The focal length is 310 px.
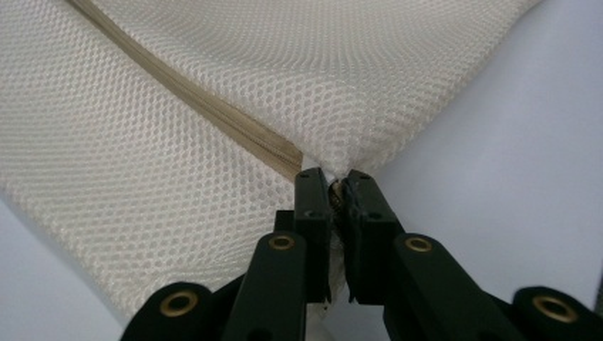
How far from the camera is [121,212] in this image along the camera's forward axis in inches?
4.76

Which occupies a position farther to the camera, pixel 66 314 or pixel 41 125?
pixel 41 125

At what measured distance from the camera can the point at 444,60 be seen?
0.162 meters

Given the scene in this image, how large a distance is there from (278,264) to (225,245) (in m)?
0.054

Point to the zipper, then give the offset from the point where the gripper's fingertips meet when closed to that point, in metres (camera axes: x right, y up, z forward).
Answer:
[214, 110], offset (-0.049, 0.034, 0.030)

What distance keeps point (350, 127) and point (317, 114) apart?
1.3cm

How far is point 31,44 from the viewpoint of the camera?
184 mm

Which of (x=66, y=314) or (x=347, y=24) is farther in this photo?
(x=347, y=24)

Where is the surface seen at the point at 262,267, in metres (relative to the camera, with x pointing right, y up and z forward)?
(-0.008, -0.019, 0.061)

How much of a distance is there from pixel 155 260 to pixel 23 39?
0.184 metres

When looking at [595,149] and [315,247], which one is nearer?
[315,247]

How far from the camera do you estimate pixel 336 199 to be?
0.314 feet

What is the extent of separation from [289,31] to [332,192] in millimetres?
131

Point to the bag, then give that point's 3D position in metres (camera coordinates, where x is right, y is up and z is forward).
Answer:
(214, 91), at (-0.039, 0.035, 0.137)

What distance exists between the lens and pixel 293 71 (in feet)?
0.400

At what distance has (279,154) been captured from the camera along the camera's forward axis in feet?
0.412

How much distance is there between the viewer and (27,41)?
186 millimetres

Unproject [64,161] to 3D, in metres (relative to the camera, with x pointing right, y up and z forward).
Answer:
(-0.111, 0.004, 0.144)

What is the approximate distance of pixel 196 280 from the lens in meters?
0.097
